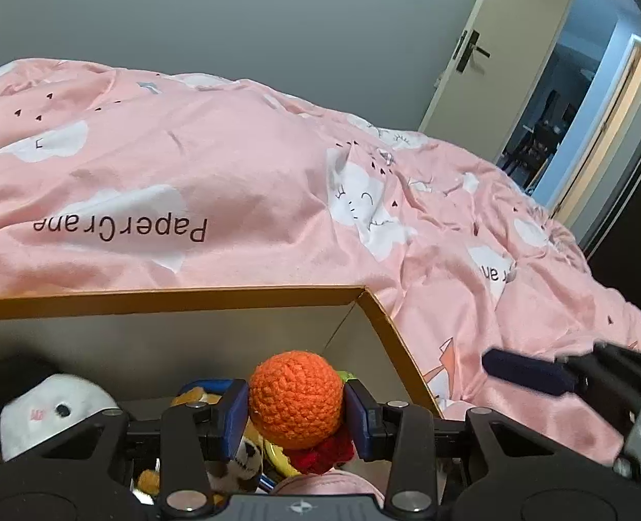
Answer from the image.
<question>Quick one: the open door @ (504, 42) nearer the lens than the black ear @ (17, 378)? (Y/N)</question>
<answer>N</answer>
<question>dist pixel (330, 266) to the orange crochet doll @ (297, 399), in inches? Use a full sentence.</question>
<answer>Measured in 3D, the distance from pixel (330, 266) to the orange crochet doll @ (297, 399) is 10.1 inches.</answer>
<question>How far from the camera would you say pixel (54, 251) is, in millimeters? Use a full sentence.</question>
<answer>Pixel (54, 251) lies at roughly 274 millimeters from the camera.</answer>
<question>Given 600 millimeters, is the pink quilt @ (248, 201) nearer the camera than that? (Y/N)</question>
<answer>Y</answer>
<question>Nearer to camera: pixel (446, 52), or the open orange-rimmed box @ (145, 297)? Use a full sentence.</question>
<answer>Between pixel (446, 52) and the open orange-rimmed box @ (145, 297), the lens is nearest to the open orange-rimmed box @ (145, 297).</answer>
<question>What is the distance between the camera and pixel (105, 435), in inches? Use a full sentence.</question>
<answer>Pixel (105, 435) sits 2.9 inches from the camera.</answer>
